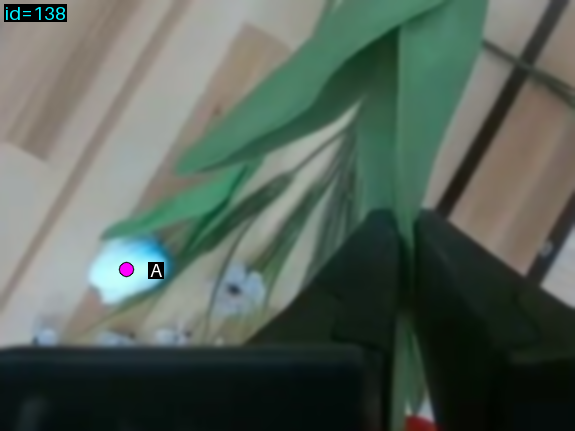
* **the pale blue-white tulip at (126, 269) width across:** 4.5 cm
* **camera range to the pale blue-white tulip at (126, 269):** 33.0 cm
